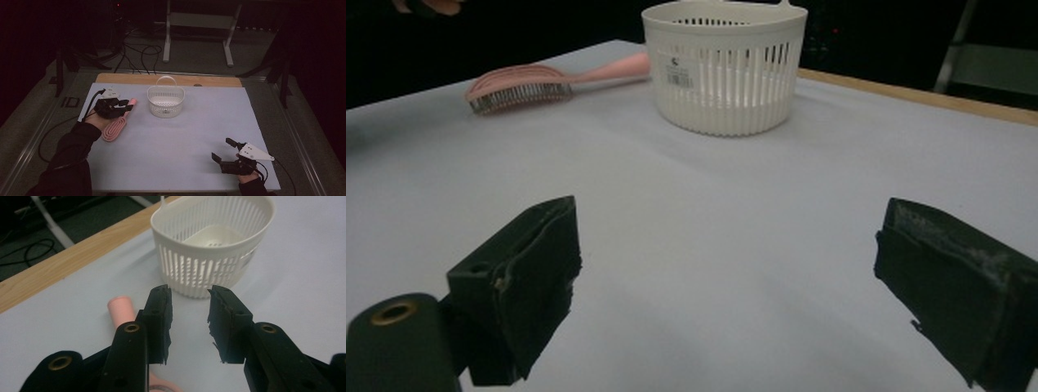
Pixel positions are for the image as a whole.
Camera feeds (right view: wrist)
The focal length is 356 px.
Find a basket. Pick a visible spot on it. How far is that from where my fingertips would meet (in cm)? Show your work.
Where the fingertips would meet: at (719, 216), depth: about 11.2 cm
Basket: at (720, 80), depth: about 30.6 cm
Forward = object depth - fingertip depth = 30.6 - 11.2 = 19.4 cm
Right of the fingertips: about 1.6 cm
Down from the fingertips: about -10.5 cm
Straight-line distance = sqrt(forward^2 + right^2 + down^2) = sqrt(19.4^2 + 1.6^2 + (-10.5)^2) = 22.1 cm
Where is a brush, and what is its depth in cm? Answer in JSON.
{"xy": [518, 87], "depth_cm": 43.5}
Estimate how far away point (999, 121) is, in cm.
34.5
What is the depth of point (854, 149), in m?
0.317
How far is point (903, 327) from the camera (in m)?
0.175
